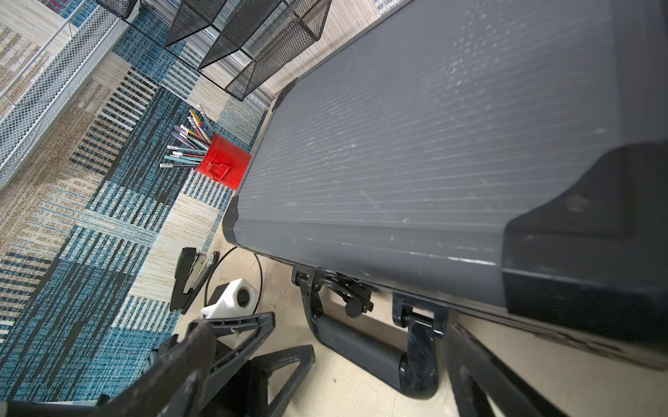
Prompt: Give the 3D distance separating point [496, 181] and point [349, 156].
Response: roughly 8.9 cm

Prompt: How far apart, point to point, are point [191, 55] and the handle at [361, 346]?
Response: roughly 77.7 cm

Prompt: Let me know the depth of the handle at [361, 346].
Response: roughly 19.0 cm

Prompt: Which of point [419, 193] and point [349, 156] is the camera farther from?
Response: point [349, 156]

